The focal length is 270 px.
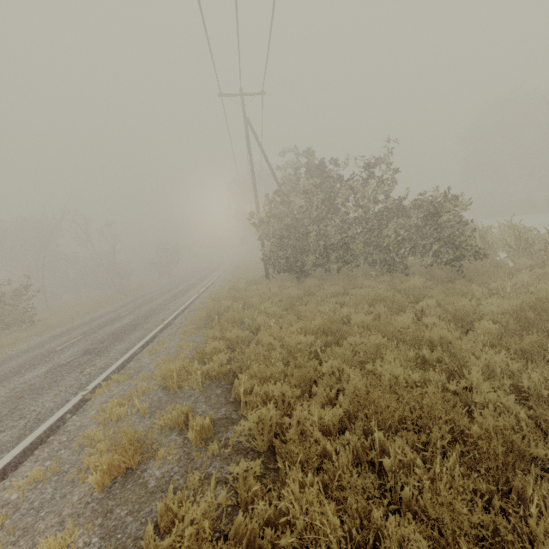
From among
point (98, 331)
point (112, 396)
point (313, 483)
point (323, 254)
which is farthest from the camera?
point (323, 254)

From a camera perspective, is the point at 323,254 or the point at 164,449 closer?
the point at 164,449

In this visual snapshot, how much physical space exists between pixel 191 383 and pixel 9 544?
314cm

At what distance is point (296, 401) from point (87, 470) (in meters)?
3.16

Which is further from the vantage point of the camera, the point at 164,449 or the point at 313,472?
the point at 164,449

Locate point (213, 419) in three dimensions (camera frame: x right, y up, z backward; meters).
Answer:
(-0.96, -2.26, -4.30)

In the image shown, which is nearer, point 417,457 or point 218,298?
point 417,457

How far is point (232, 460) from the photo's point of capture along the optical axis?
12.0ft

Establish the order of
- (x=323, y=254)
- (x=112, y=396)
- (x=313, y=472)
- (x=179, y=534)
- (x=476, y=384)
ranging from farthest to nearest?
(x=323, y=254), (x=112, y=396), (x=476, y=384), (x=313, y=472), (x=179, y=534)

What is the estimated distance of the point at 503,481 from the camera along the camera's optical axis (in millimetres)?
2568

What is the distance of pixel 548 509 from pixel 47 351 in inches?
534

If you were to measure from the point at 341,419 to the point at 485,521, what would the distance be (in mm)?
1860

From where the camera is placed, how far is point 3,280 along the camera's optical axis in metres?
33.8

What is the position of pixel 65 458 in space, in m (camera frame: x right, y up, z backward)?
(-3.27, -2.88, -4.29)

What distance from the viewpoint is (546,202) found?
92.7 feet

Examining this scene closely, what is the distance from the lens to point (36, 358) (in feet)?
31.3

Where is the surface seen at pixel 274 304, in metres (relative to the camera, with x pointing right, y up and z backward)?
(-0.02, -1.21, -10.87)

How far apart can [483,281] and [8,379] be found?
46.6 ft
